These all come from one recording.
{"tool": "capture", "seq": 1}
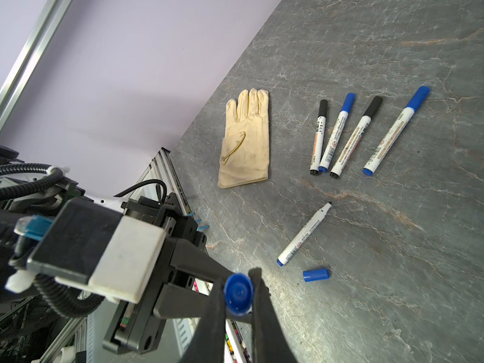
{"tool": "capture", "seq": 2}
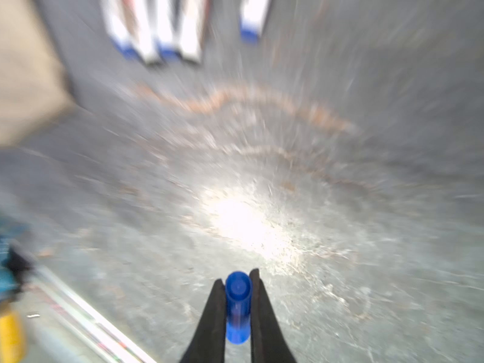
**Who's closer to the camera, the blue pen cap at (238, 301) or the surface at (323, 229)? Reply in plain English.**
Between the surface at (323, 229) and the blue pen cap at (238, 301), the nearer to the camera turns out to be the blue pen cap at (238, 301).

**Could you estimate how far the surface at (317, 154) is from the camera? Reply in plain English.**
The camera sees the surface at (317, 154) at a depth of 14.2 cm.

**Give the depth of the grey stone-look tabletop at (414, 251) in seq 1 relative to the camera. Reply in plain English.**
The grey stone-look tabletop at (414, 251) in seq 1 is at a depth of 25.1 cm.

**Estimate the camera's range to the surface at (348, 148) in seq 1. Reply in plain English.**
The distance between the lens and the surface at (348, 148) in seq 1 is 32.3 cm.

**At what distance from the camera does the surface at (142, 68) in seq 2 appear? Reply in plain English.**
In camera coordinates, the surface at (142, 68) in seq 2 has a depth of 15.9 cm.

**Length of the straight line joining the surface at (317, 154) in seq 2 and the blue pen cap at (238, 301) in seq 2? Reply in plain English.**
The segment joining the surface at (317, 154) in seq 2 and the blue pen cap at (238, 301) in seq 2 has a length of 10.2 cm.

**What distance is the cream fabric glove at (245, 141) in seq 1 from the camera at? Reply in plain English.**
The distance from the camera to the cream fabric glove at (245, 141) in seq 1 comes out to 47.4 cm.

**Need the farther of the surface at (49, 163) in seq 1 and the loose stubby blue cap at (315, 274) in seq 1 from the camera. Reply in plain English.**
As for the surface at (49, 163) in seq 1 and the loose stubby blue cap at (315, 274) in seq 1, the farther away is the surface at (49, 163) in seq 1.

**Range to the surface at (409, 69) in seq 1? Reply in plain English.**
The surface at (409, 69) in seq 1 is at a depth of 31.7 cm.

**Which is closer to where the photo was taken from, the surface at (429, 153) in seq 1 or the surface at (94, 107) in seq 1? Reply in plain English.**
In the comparison between the surface at (429, 153) in seq 1 and the surface at (94, 107) in seq 1, the closer to the camera is the surface at (429, 153) in seq 1.

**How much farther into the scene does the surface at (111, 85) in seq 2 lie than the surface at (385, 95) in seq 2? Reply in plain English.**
The depth gap between the surface at (385, 95) in seq 2 and the farther surface at (111, 85) in seq 2 is 4.4 cm.

